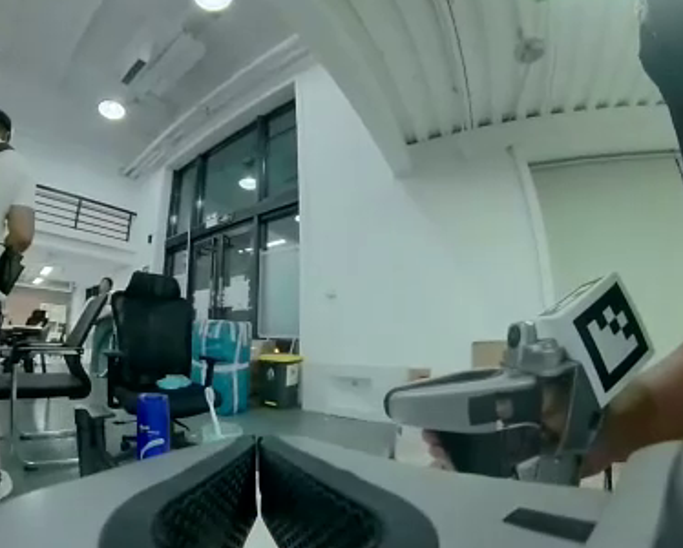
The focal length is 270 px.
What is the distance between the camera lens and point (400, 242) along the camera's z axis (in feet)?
8.992

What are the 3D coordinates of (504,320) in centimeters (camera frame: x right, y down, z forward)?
(137.0, 35.2, 226.7)

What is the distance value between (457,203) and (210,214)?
12.694ft

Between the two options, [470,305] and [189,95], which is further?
[189,95]

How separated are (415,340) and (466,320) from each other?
47.0 cm

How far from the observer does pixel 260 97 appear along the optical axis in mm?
3981

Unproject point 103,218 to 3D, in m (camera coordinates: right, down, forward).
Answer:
(-4.885, -1.356, 4.369)

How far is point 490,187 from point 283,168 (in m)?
2.810

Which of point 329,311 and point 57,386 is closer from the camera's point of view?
point 57,386

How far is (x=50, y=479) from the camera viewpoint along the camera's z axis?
56.0 cm

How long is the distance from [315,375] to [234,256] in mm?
2286

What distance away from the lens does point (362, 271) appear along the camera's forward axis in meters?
2.846

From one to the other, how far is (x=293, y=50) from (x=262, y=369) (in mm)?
4367

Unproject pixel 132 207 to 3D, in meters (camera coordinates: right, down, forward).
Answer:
(-4.618, -1.686, 5.033)

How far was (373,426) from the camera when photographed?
7.343ft

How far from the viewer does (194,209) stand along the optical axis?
460.0 cm

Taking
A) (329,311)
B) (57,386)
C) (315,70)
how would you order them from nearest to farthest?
(57,386), (329,311), (315,70)

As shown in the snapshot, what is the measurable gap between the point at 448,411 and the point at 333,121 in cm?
371.0

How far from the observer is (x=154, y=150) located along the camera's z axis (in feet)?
15.028

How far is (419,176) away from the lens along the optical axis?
2.758 m

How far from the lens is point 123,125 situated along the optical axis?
165.10 inches

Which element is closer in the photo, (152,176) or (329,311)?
(329,311)

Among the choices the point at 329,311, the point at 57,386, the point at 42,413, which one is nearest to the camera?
the point at 57,386
